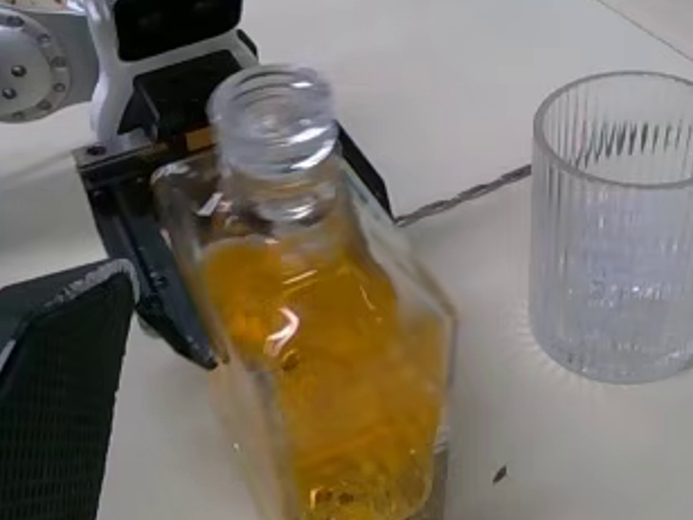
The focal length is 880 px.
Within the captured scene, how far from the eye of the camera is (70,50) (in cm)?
34.6

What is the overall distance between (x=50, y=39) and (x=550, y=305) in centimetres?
21.4

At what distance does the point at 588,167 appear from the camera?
0.325 meters

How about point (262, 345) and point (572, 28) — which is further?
point (572, 28)

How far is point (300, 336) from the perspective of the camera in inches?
8.39

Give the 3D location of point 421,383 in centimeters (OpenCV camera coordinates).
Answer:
(1.9, 3.1, 22.9)

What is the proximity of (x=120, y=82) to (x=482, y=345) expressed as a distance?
0.551 ft

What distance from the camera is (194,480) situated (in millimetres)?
312

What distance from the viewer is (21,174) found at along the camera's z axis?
456 mm

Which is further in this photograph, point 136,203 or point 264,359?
point 136,203

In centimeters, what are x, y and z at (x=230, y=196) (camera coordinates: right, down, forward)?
(-2.9, -1.6, 21.8)

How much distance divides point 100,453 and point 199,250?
0.140m

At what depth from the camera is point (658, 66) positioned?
0.472 m

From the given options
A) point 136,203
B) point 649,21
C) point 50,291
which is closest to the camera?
point 50,291

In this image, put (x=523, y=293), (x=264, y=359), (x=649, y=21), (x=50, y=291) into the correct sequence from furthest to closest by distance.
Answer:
(x=649, y=21), (x=523, y=293), (x=264, y=359), (x=50, y=291)

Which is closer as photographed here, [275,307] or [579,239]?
[275,307]

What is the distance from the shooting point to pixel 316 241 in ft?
0.711

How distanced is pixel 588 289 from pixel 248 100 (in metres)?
0.148

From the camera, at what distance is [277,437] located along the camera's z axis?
0.735 feet

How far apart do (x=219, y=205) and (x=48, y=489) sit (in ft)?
0.522

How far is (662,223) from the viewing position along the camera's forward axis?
27.3 centimetres

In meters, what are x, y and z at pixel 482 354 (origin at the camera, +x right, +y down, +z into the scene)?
(0.052, 0.036, 0.345)

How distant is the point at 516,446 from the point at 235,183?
157 millimetres
